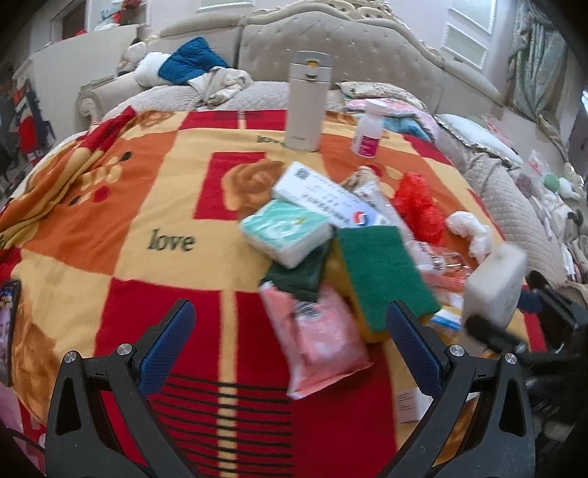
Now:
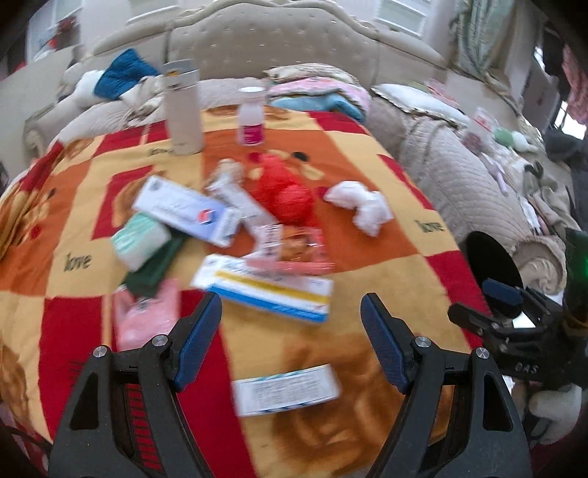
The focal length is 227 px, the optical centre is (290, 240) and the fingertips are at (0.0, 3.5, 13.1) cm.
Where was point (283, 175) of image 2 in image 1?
[427, 196]
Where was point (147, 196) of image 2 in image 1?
[291, 183]
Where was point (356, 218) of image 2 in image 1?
[471, 246]
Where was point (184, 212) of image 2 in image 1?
[338, 209]
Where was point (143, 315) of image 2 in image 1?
[320, 323]
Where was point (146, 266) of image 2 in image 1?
[303, 264]
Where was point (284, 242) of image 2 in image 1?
[445, 260]
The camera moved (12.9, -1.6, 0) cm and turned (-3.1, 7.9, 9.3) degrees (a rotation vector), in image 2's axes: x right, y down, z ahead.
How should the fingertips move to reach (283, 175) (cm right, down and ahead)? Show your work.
Same point in image 1: (427, 196)
Lens distortion: too large to triangulate
Estimated depth ≈ 25.0 cm
Right of the camera ≈ -0.9 cm
Down from the camera ≈ -7.4 cm
Offset = (right, down, depth) - fingertips = (-0.9, -7.4, 25.0) - (0.0, 3.5, 13.1) = (-0.9, -10.9, 11.9) cm
Between the fingers? no
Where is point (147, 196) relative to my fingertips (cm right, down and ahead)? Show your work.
Same point in image 1: (291, 183)
Lens distortion: too large to triangulate
Estimated depth ≈ 22.2 cm
Right of the camera ≈ -16.7 cm
Down from the camera ≈ -5.1 cm
Offset = (right, down, depth) - fingertips = (-16.7, -5.1, 22.2) - (0.0, 3.5, 13.1) = (-16.7, -8.6, 9.1) cm
Between the fingers? no
